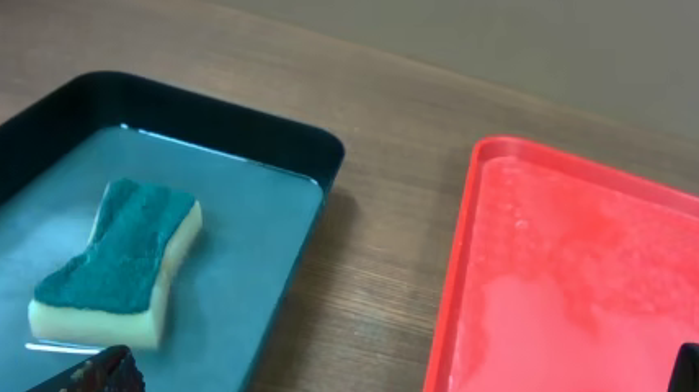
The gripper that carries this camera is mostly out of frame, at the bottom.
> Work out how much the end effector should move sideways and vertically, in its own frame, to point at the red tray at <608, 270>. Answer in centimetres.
The in-plane displacement from the gripper axis to the red tray at <608, 270> amounts to 14.8 cm right and 15.4 cm down.
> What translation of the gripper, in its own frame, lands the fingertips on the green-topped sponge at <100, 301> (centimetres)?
Move the gripper 13.8 cm left, 7.8 cm down and 11.9 cm forward.
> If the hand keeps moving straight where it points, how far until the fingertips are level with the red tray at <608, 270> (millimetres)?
Approximately 253 mm.
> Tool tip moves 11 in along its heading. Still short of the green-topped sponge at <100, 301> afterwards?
No
